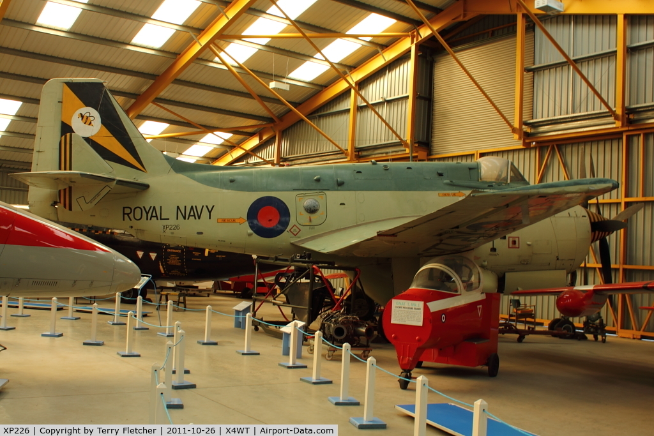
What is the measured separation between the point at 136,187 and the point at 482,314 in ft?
23.9

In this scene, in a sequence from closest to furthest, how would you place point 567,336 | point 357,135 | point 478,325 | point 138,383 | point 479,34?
point 138,383 < point 478,325 < point 567,336 < point 479,34 < point 357,135

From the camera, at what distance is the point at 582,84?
1641 cm

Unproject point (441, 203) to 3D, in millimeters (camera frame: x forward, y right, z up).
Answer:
(10969, 2389, 293)

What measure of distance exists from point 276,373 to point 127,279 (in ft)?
8.59

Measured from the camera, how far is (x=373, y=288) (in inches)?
474

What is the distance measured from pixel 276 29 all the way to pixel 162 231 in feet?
35.5

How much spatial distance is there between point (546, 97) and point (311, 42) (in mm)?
7962

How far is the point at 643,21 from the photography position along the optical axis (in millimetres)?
15273

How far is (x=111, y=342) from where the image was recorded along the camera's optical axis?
31.0 feet

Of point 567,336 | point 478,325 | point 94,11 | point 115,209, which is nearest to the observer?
point 478,325

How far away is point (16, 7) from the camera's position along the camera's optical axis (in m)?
16.0

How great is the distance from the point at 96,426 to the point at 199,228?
21.6 feet

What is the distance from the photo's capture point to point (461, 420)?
5.45m

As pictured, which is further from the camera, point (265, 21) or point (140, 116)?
point (140, 116)

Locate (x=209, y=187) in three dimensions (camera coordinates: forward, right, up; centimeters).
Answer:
(1115, -248, 64)

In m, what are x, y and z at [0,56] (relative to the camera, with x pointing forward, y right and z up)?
(18.45, -11.45, 5.67)

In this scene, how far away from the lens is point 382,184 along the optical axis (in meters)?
11.1

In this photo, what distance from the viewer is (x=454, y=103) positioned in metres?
20.7

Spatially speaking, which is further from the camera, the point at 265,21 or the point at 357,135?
the point at 357,135

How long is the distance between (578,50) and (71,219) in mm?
15411

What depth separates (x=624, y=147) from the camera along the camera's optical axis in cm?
1527
